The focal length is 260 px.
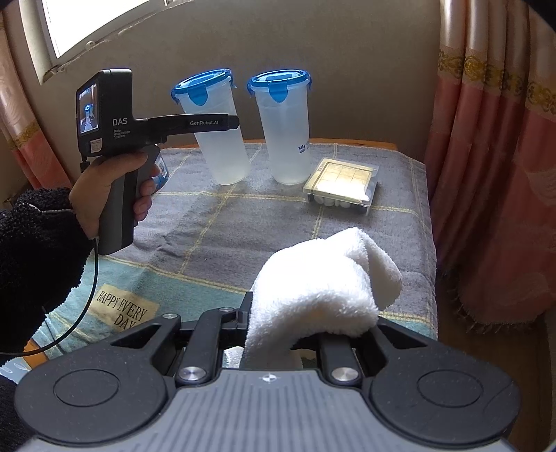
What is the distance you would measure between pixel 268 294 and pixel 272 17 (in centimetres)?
67.4

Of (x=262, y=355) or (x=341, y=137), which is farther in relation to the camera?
(x=341, y=137)

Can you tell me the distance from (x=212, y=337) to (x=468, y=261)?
0.856m

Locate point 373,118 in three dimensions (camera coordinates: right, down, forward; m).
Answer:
(0.282, -0.324, 0.604)

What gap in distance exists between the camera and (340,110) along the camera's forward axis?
0.615 m

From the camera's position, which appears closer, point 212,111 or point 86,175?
point 86,175

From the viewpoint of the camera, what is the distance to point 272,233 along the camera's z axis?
333 millimetres

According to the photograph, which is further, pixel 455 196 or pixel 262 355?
pixel 455 196

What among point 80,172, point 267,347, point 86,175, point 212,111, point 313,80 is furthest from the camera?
point 80,172

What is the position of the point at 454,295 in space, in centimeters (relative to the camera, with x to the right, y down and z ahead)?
(65.4, 19.8, 72.6)

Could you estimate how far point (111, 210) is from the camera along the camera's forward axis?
230mm

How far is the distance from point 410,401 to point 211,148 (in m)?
0.368

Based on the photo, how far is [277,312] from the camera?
0.260 ft

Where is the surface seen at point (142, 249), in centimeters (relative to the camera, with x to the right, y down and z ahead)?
(-18.7, 1.5, 35.3)

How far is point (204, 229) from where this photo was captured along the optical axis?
36.0 cm

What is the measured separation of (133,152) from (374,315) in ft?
0.821

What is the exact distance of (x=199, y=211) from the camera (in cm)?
38.8

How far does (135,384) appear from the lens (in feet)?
0.159

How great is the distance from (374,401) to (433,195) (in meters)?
0.697

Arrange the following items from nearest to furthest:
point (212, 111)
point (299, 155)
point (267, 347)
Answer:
1. point (267, 347)
2. point (212, 111)
3. point (299, 155)

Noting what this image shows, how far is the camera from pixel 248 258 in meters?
0.311

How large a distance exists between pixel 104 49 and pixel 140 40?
17.2 centimetres

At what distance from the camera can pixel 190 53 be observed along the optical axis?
56.7 cm
